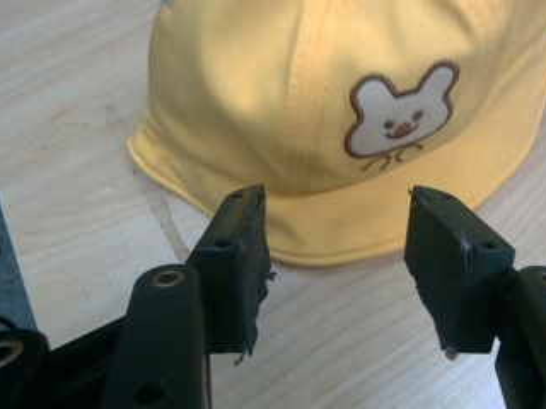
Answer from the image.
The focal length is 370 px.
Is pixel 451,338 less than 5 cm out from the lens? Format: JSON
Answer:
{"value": false}
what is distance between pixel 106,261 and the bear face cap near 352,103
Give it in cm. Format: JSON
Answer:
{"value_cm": 15.8}
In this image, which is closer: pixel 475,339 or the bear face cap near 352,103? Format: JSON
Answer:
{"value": "pixel 475,339"}
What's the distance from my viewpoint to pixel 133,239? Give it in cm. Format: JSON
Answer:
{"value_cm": 21.2}
